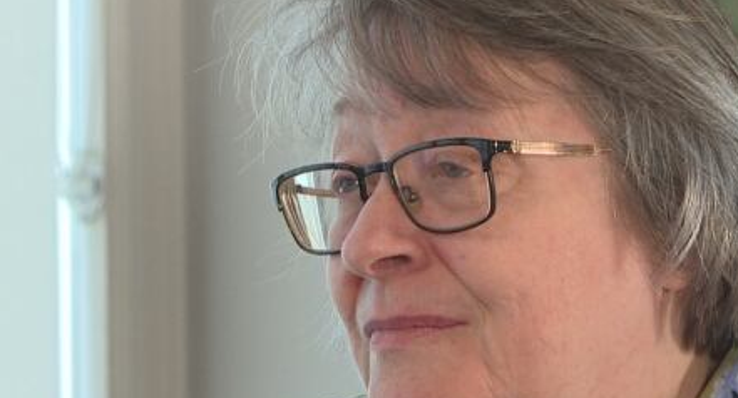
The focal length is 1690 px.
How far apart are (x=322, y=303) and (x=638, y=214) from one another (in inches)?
47.4

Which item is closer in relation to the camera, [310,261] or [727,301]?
[727,301]

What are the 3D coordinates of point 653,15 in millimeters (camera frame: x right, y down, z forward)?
(237, -153, 1403)

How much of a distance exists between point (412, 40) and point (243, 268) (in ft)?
3.98

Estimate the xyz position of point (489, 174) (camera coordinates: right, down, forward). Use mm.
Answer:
(97, -19, 1355)

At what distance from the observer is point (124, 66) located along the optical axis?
8.18 ft

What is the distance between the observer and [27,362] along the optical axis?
2.44 meters

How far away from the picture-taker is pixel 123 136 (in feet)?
8.22

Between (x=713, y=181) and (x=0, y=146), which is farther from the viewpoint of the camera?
(x=0, y=146)

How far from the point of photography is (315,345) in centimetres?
255

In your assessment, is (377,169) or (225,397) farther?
(225,397)

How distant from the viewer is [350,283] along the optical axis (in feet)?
4.80

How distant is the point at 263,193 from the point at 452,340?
1224 mm

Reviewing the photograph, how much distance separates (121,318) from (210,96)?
37 centimetres

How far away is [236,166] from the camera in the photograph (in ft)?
8.49

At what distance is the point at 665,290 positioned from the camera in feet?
4.71

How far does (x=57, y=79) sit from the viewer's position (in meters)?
2.47

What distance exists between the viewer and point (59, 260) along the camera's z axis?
2464mm

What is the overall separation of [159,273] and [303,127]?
3.24ft

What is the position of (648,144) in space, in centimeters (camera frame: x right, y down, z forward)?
(23, -4, 138)

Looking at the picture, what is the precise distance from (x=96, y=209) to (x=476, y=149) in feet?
3.91
